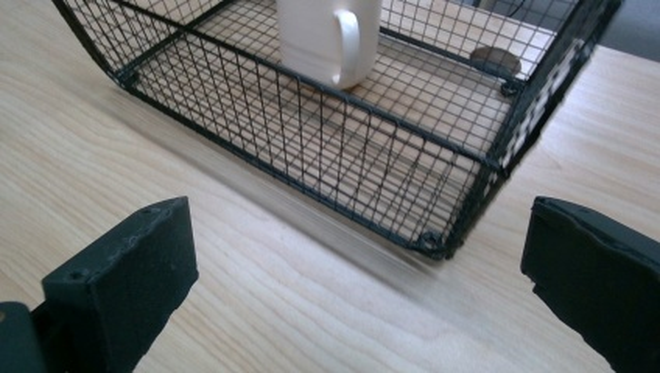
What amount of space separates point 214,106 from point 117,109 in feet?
0.275

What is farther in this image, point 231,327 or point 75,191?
point 75,191

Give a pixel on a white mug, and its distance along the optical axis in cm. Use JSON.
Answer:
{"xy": [327, 39], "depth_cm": 24.1}

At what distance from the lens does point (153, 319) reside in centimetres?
7.1

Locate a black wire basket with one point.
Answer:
[327,167]

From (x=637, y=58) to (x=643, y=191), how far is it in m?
0.169

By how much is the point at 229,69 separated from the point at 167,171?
0.118m

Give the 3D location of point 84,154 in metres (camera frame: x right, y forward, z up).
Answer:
(-0.192, 0.263, 0.025)

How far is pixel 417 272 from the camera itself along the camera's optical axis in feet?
0.703

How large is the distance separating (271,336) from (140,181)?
0.151m

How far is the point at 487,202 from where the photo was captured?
0.520 ft

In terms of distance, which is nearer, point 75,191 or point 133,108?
point 75,191

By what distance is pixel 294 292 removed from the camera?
20.7 centimetres

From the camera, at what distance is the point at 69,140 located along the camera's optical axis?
0.271m

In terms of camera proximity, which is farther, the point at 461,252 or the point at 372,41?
the point at 372,41

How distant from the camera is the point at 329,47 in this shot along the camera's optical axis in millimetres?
245

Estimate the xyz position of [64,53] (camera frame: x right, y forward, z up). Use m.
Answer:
(-0.261, 0.330, 0.131)

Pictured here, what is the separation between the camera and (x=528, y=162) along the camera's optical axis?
0.262m

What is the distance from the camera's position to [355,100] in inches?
5.86
